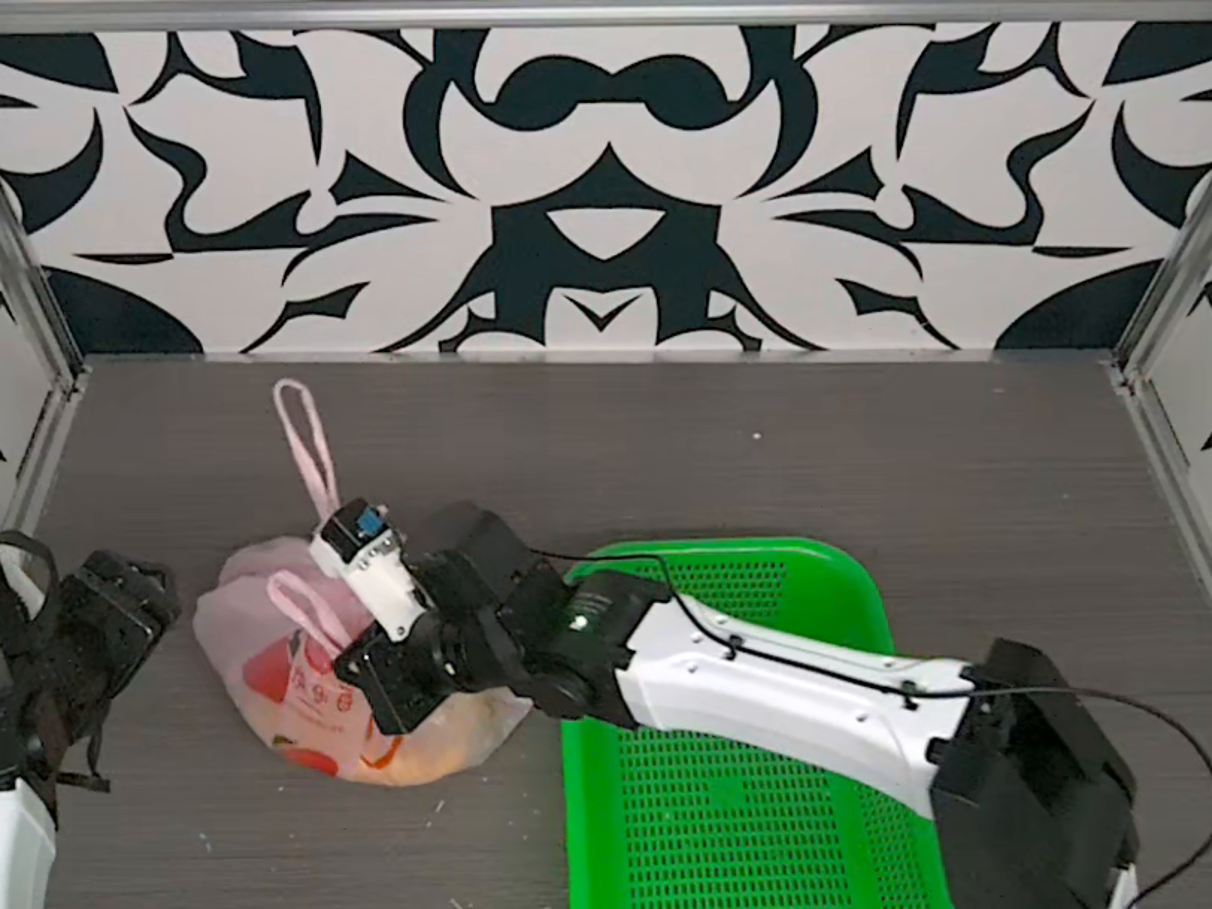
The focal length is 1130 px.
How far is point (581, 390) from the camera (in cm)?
124.2
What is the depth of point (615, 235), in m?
1.169
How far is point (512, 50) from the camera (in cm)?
101.2
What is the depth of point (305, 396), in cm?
88.7
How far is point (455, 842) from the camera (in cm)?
89.3
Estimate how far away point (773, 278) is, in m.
1.221
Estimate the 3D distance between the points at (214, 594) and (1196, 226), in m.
1.014
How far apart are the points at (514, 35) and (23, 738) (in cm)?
72.8
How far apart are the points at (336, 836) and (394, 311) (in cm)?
58.6
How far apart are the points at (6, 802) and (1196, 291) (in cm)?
119.0
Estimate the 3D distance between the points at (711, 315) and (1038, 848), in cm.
83.5
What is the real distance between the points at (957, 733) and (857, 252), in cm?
77.9
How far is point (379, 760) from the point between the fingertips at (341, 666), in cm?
10.6
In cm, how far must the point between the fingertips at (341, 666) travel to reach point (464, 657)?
15.6
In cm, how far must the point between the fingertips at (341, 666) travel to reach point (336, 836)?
16.2
